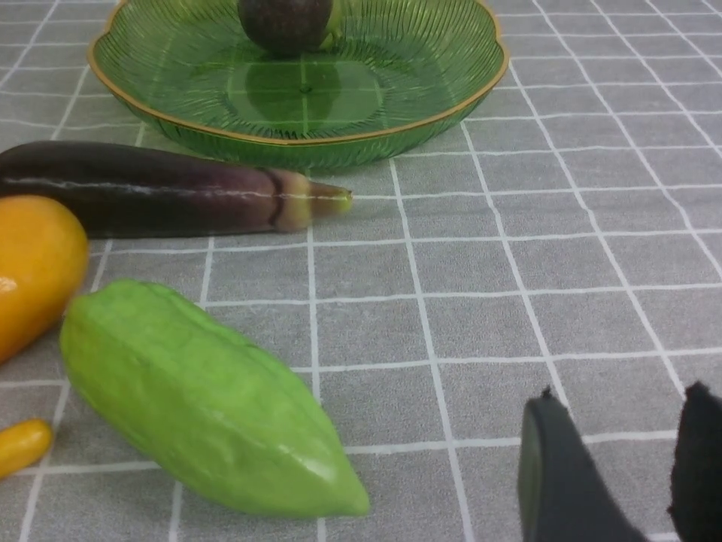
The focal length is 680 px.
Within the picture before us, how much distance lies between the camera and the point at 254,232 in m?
0.336

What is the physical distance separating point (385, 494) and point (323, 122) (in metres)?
0.245

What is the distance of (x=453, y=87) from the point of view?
41.3 cm

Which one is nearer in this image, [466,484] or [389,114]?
[466,484]

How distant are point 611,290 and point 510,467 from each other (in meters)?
0.108

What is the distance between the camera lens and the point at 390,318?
29.4 cm

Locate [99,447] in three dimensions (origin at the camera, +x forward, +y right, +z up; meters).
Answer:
(0.245, -0.094, -0.064)

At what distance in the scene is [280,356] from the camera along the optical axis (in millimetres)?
278

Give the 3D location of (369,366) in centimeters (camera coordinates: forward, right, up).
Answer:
(27.4, 0.3, -3.9)

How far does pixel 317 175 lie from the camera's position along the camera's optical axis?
0.373 m

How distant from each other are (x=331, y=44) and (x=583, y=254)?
24.8 centimetres

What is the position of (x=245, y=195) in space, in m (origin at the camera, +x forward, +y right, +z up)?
(0.318, -0.054, 0.035)

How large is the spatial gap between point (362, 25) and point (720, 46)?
9.99 inches

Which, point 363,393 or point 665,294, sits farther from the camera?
point 665,294

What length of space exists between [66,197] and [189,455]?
6.12 inches

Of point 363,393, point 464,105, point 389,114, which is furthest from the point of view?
point 389,114

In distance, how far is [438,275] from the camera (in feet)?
1.031

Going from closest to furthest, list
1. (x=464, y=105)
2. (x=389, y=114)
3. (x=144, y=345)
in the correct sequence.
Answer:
(x=144, y=345), (x=464, y=105), (x=389, y=114)

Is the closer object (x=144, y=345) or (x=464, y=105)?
(x=144, y=345)

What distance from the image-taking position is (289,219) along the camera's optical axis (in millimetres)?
324

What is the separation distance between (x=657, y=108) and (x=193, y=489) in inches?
14.17

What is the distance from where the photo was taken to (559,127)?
1.348ft

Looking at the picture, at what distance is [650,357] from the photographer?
278 millimetres
